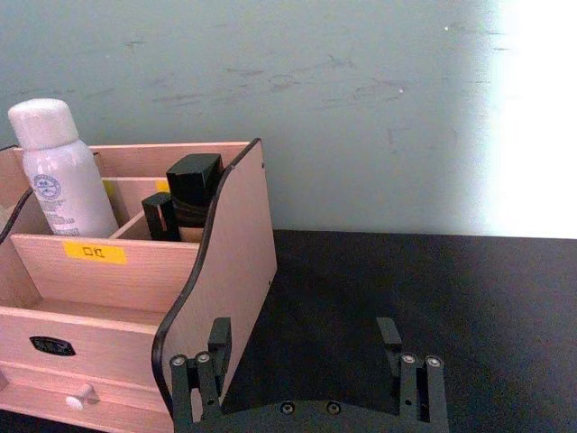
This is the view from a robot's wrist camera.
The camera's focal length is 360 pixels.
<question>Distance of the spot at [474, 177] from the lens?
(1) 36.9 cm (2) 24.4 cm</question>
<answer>1</answer>
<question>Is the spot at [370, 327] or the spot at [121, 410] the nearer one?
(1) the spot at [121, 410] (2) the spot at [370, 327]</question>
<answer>1</answer>
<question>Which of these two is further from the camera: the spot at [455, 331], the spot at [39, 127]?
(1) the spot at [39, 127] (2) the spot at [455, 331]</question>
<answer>2</answer>
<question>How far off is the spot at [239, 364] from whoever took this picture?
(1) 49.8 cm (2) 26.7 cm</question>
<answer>2</answer>
